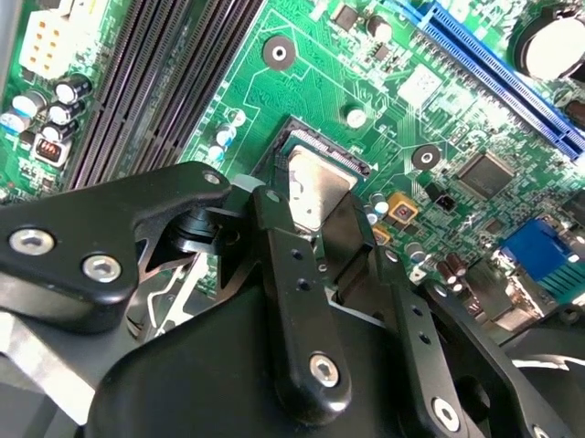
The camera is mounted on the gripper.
Camera-to-point (370,56) range? Roughly is fine. Use a full sentence. -> The depth of point (370,56) is 133 millimetres.
In terms of distance to the camera, which is greater: point (335,278) or point (466,417)? Use a full sentence. -> Ranking point (335,278) and point (466,417) by depth, the farther comes out as point (335,278).
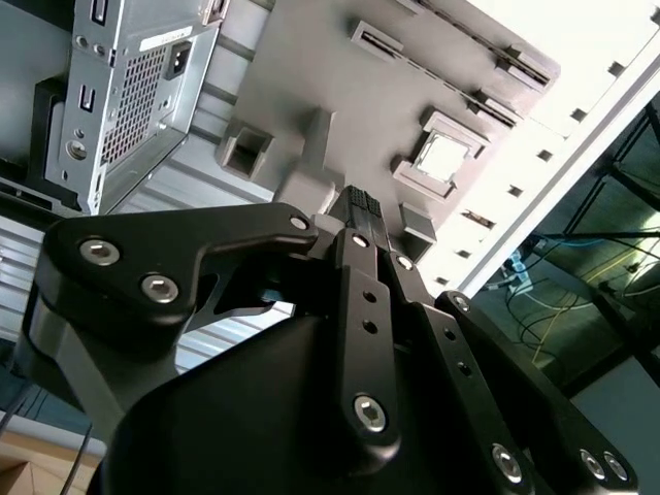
Camera-to-point (102,322) range? Roughly is fine. Use a full sentence. -> The depth of point (102,322) is 69 millimetres.
In terms of distance to the camera, which is greater: point (523,132) or point (325,259)? Use a full sentence. -> Ranking point (523,132) and point (325,259) by depth, the farther comes out as point (523,132).
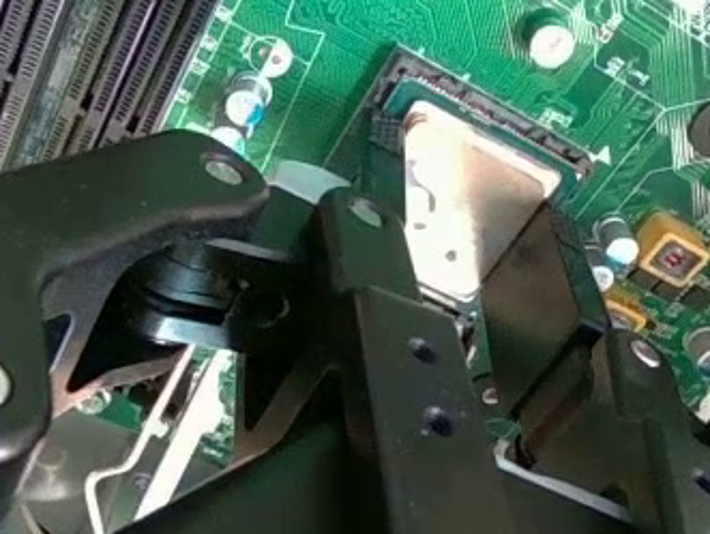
Camera-to-point (279,82) range? Roughly is fine. Use a full sentence. -> The depth of point (279,82) is 149 millimetres.
In terms of distance to the camera, which is greater: point (387,309) or point (183,91)? Use a full sentence. -> Ranking point (387,309) and point (183,91) by depth, the farther comes out as point (183,91).
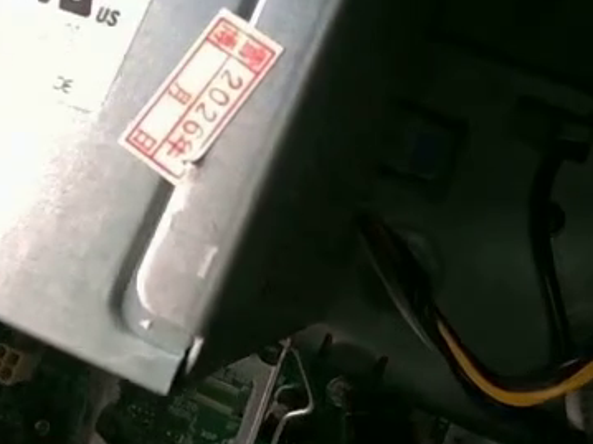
Camera-to-point (56,395) range? Roughly is fine. Use a full sentence. -> The depth of point (56,395) is 200 millimetres.
In terms of distance to the camera, which is greater: point (577,141) or point (316,27)? Use a full sentence. -> Ranking point (577,141) and point (316,27) by depth, the farther comes out as point (577,141).
